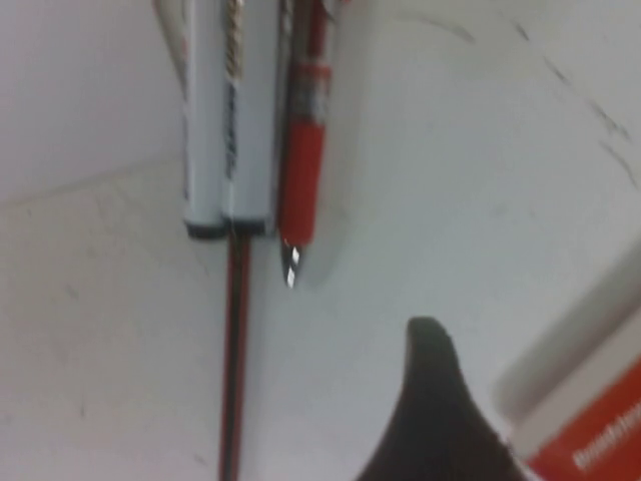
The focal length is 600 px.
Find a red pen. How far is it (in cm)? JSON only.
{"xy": [298, 167], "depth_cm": 19.8}
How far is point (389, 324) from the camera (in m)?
0.223
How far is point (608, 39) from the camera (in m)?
0.198
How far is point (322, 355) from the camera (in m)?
0.227
